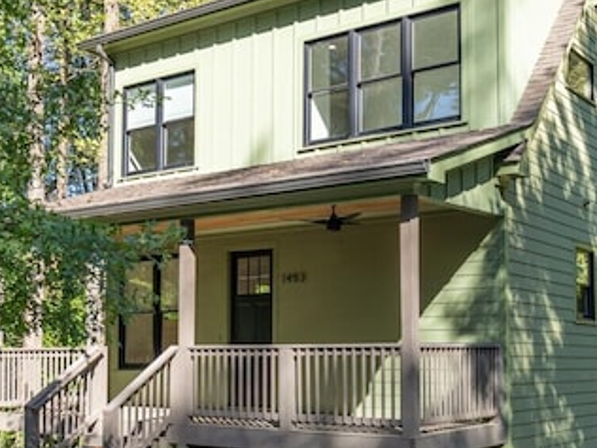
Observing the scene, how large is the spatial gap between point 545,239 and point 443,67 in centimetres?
257

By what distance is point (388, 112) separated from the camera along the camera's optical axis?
39.5 feet

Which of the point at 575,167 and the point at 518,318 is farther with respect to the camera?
the point at 575,167

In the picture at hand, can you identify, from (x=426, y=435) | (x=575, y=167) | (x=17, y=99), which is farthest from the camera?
(x=575, y=167)

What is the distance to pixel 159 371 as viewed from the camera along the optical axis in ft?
36.2

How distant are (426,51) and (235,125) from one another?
3.25 metres

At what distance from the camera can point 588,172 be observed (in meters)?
13.0

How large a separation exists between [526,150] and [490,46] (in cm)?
148

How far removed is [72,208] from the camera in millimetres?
12751

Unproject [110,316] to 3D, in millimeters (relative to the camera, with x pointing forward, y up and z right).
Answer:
(7751, -818, -1664)

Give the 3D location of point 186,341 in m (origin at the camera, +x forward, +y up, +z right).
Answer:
(10.96, -1.46, -1.40)

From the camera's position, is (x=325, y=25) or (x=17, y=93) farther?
(x=325, y=25)

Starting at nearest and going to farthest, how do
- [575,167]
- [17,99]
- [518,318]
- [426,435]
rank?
[17,99], [426,435], [518,318], [575,167]

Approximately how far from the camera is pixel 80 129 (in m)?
7.60

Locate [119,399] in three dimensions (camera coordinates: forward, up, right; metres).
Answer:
(10.42, -2.09, -2.12)

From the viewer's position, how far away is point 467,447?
9618mm

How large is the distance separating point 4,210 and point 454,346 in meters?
5.26

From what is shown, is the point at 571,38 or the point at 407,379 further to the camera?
the point at 571,38

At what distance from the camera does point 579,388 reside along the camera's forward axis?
12208 mm

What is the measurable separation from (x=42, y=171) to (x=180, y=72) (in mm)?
7184

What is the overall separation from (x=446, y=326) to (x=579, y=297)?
2.76 m

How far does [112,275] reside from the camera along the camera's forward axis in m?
6.78

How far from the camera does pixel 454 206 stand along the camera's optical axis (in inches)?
386
